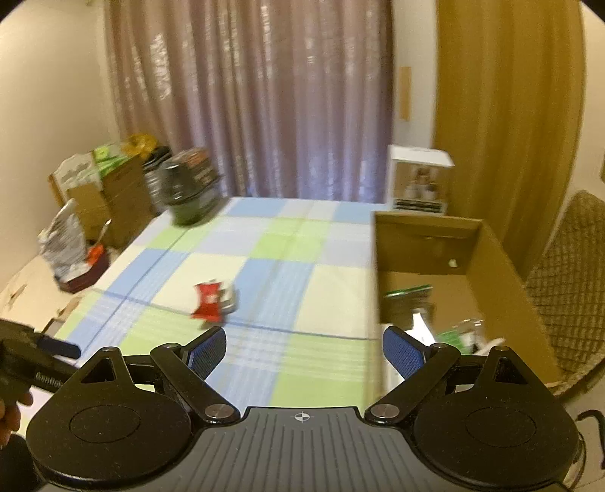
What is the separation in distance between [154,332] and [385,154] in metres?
1.430

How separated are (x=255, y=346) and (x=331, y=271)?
0.213 m

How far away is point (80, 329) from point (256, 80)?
1447mm

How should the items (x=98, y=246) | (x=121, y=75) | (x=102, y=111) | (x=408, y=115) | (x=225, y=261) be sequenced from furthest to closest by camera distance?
(x=102, y=111) → (x=121, y=75) → (x=98, y=246) → (x=408, y=115) → (x=225, y=261)

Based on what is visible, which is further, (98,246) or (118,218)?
(118,218)

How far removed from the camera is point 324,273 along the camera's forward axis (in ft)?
1.796

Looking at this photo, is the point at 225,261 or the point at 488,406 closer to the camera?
the point at 488,406

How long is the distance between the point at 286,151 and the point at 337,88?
470mm

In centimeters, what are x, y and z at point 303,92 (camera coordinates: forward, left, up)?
(133.5, -1.4, 91.2)

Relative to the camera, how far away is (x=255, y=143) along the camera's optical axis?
60.07 inches

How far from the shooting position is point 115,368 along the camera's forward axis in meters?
0.065

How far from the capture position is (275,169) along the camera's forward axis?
161.1 centimetres

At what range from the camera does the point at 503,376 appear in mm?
69

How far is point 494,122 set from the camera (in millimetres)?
543

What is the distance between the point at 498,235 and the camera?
2.409 feet

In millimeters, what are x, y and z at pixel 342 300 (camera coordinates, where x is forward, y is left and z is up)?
(488, -73, -66)

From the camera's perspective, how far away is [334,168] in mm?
1572

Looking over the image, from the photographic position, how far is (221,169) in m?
1.607

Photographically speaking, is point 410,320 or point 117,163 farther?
point 117,163

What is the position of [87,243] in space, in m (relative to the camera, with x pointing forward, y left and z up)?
(1.123, 1.062, 0.097)

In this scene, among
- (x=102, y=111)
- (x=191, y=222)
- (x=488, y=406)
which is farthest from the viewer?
(x=102, y=111)

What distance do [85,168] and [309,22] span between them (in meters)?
1.478

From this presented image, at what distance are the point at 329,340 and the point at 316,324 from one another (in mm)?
38
